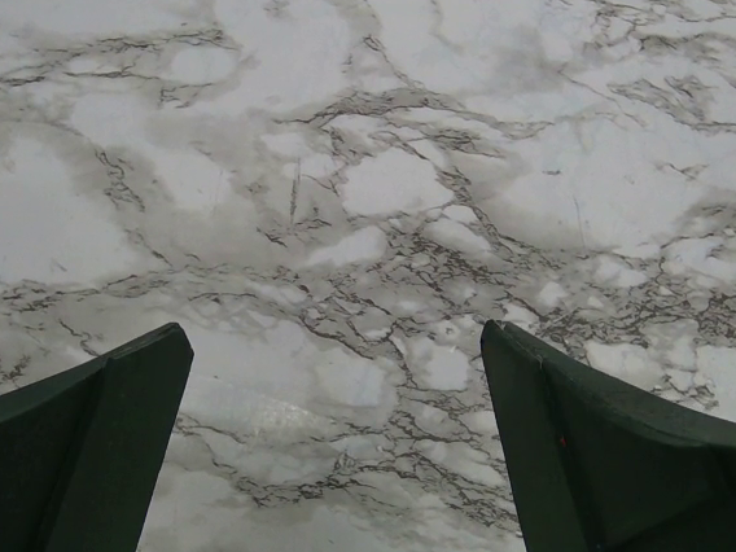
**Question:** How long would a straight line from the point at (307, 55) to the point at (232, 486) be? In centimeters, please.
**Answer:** Around 22.9 centimeters

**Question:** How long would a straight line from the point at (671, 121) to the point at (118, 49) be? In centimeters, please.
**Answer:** Around 32.5 centimeters

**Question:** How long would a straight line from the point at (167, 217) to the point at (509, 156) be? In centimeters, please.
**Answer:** Around 18.4 centimeters

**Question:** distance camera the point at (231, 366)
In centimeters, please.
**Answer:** Around 22.4 centimeters

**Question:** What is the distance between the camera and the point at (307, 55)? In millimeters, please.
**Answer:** Around 288 millimeters

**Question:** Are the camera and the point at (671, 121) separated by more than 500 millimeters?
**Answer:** No

